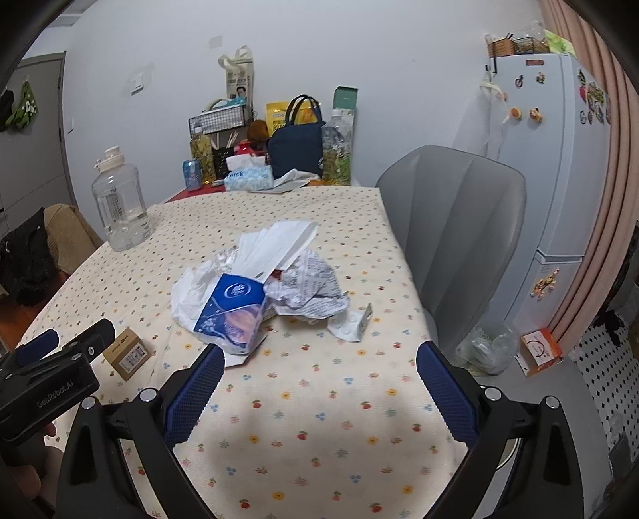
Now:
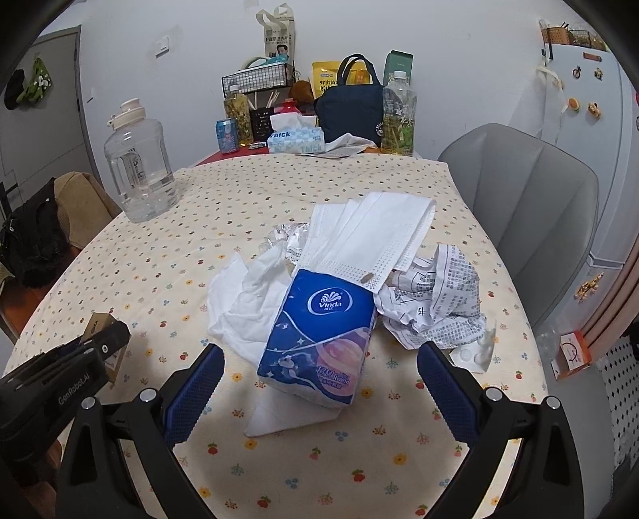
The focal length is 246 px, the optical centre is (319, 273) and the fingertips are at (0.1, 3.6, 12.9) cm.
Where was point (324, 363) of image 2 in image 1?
[229, 322]
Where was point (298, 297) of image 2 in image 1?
[220, 288]
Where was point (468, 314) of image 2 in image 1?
[331, 295]
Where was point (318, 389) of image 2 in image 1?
[226, 338]
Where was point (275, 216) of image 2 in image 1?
[223, 244]
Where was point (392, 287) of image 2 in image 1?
[281, 282]
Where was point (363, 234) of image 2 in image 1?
[265, 250]
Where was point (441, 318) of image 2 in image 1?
[309, 298]
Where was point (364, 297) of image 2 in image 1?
[257, 287]
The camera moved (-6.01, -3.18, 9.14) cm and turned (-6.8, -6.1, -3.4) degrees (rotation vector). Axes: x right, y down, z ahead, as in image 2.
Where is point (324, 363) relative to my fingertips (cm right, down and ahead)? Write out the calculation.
Same point in image 1: (229, 322)
Lens distortion: small
Corrected for the turn = (229, 322) rotated by (6.8, 6.1, 3.4) degrees = (257, 287)
Parallax in y = 287 - 363 = -76 px
Pixels from centre = 287 - 273 = 14 px
Depth = (focal length · move down - pixels from centre · move ahead) / parallax = (246 · (-3.18) - 14 · 9.14) / (-76) = (-782.28 - 127.96) / (-76) = -910.24 / (-76) = 12.0 cm
Right of the camera ≈ 0.3 cm
Down from the camera ≈ 4.6 cm
From the fingertips = (right, down, depth) - fingertips = (0.3, 4.6, 12.0) - (0.1, 3.6, 12.9) = (0.2, 1.0, -0.9) cm
Would the fingertips close on that exact spot? yes
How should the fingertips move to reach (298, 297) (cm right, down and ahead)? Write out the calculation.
Same point in image 1: (220, 288)
Lens distortion: too large to triangulate
Depth ≈ 14.6 cm
Right of the camera = (x - centre x) · depth / focal length = (298 - 319) · 14.6 / 246 = -1.2 cm
Down from the camera = (y - centre y) · depth / focal length = (297 - 273) · 14.6 / 246 = 1.4 cm
From the fingertips = (right, down, depth) - fingertips = (-1.2, 1.4, 14.6) - (0.1, 3.6, 12.9) = (-1.3, -2.2, 1.7) cm
Would the fingertips close on that exact spot? no
